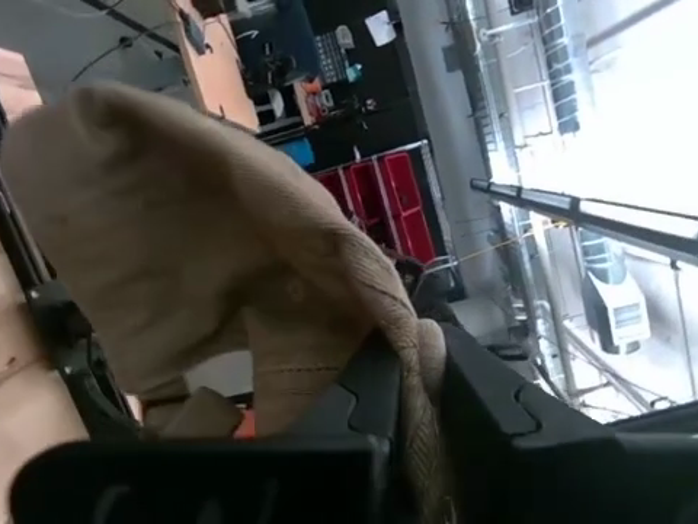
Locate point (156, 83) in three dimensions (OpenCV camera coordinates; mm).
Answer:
(-1252, -1161, 3134)

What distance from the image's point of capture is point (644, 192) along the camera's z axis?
119.44 inches

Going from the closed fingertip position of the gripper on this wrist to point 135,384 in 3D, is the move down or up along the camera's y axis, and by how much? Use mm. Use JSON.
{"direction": "down", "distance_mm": 21}

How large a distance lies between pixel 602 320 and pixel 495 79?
246.1cm

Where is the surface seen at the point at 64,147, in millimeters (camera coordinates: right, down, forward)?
(-81, -32, 138)

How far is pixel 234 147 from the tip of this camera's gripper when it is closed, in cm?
6.9

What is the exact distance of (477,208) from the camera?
496.5 cm

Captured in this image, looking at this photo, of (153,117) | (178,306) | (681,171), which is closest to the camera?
(153,117)

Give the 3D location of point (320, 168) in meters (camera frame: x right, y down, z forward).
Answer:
(-0.282, -0.950, 4.812)

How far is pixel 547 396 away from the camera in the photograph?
69 mm

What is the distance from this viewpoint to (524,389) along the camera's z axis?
71mm

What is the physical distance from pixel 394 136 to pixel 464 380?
506.1cm

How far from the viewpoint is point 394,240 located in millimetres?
4896

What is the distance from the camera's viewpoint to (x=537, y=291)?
4636 mm

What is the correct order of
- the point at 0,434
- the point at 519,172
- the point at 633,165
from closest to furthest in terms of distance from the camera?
1. the point at 0,434
2. the point at 633,165
3. the point at 519,172

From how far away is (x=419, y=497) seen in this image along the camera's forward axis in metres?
0.085

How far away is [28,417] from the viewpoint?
0.590 meters

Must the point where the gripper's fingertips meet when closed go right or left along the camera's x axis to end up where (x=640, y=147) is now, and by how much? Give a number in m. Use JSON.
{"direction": "right", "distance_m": 1.937}

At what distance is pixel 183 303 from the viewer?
154 mm

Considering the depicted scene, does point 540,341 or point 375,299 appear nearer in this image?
point 375,299

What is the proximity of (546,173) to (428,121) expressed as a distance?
4.627ft

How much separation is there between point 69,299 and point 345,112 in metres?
4.428

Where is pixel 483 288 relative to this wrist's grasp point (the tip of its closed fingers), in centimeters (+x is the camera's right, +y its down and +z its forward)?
(144.6, 27.2, 493.0)

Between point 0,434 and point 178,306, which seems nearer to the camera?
point 178,306

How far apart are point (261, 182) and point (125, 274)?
0.062m

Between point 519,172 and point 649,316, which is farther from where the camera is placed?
point 519,172

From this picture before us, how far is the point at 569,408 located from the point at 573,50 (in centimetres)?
418.1
